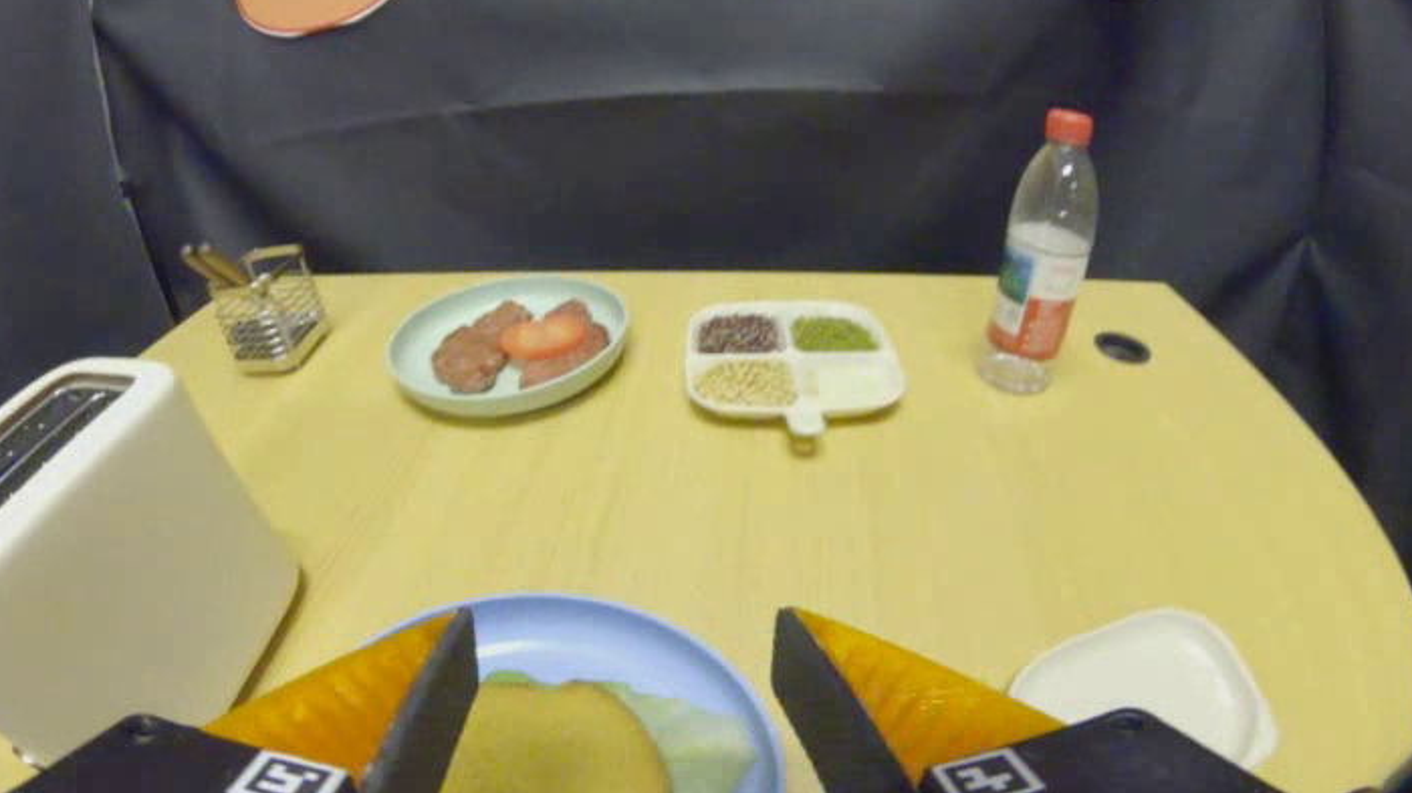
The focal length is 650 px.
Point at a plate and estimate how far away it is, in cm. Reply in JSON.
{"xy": [539, 293], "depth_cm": 61.2}
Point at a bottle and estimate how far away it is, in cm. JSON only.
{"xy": [1060, 188], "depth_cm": 35.9}
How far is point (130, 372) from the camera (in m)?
0.237
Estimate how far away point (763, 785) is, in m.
0.182
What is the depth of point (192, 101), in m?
0.702
